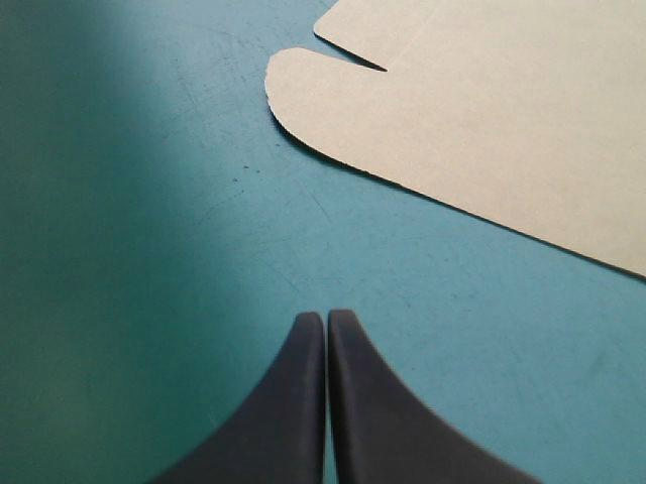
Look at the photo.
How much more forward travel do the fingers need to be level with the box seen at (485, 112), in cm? 24.7 cm
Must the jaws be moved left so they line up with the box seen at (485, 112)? no
